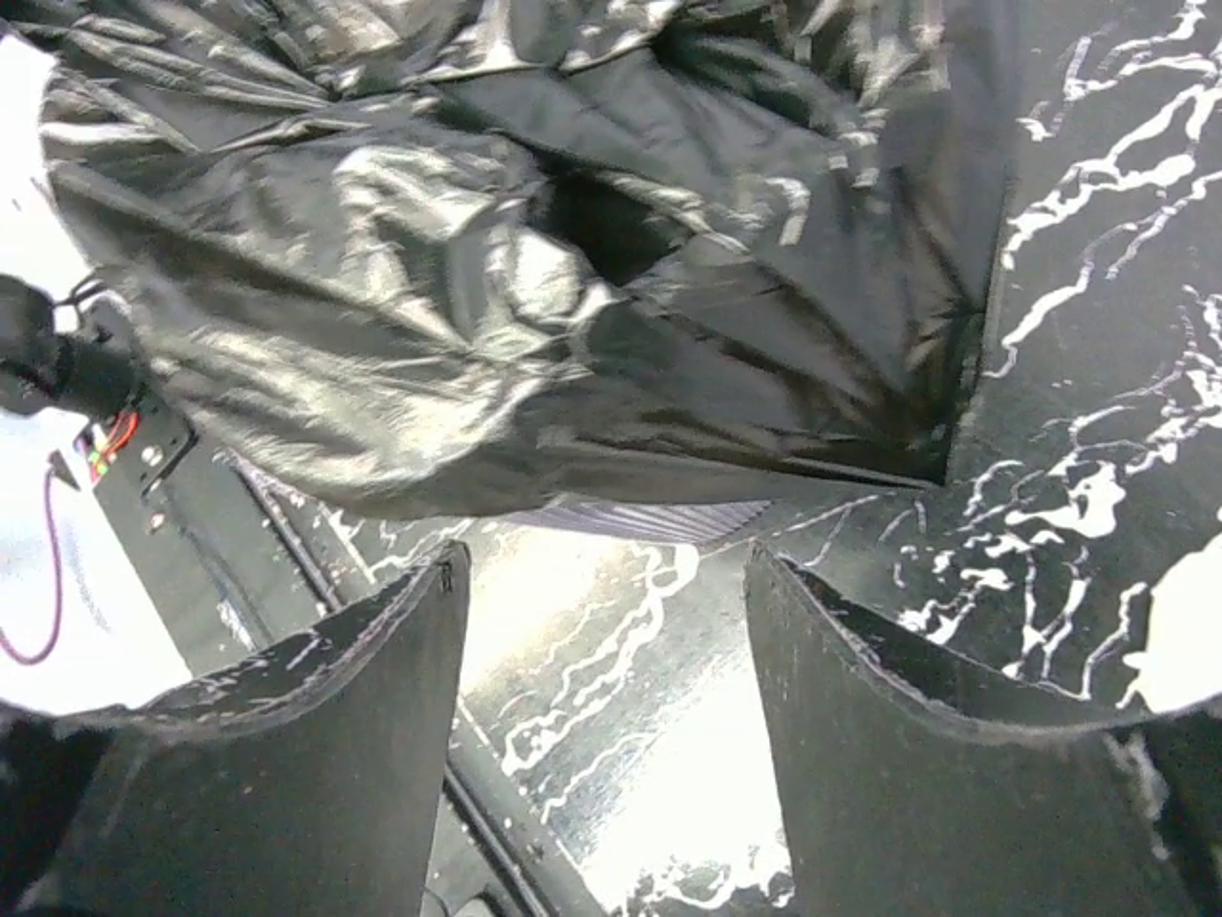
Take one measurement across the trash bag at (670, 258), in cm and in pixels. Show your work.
Physical size ≈ 25.4 cm
Edges: (90, 258), (993, 258)
Size in pixels = 993 - 90 = 903 px
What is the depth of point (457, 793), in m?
0.48
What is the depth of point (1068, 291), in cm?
41.4
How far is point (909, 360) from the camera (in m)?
0.18
